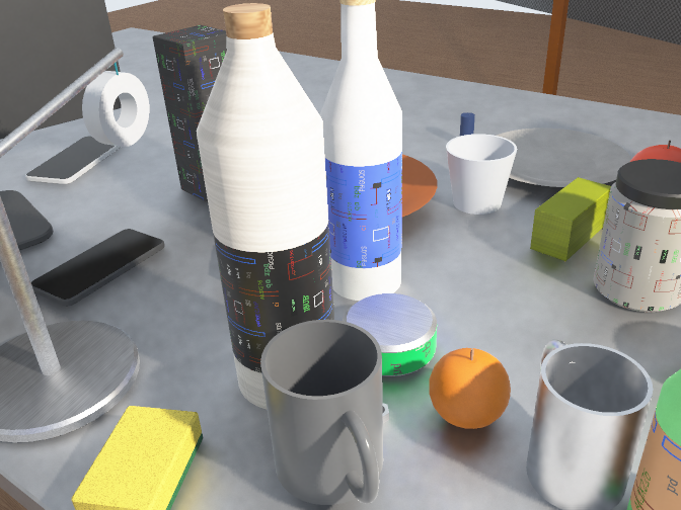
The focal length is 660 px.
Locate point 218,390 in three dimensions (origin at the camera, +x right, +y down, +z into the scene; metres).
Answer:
(-0.105, 0.117, 0.574)

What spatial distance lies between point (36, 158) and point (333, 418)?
809 millimetres

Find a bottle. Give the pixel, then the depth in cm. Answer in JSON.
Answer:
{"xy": [363, 163], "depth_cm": 59.5}

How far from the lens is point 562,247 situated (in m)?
0.715

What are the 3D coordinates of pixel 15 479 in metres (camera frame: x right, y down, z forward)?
(-0.245, 0.169, 0.502)

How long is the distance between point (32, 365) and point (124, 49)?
1.185m

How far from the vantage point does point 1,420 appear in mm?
535

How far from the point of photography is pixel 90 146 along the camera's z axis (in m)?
1.046

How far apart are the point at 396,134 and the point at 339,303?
184mm

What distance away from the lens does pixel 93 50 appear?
83.5 cm

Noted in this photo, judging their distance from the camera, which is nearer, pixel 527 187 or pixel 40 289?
pixel 40 289

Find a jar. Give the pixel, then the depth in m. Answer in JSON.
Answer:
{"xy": [652, 234], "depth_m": 0.591}

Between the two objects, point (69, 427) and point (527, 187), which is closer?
point (69, 427)

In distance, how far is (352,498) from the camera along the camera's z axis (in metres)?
0.471

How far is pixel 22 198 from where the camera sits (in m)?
0.891

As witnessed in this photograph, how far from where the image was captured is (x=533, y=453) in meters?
0.464

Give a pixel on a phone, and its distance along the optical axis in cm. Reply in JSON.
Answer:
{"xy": [72, 162], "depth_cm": 99.4}

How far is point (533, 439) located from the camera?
0.462 meters

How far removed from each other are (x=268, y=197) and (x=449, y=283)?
12.07 inches

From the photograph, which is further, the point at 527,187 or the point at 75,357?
the point at 527,187
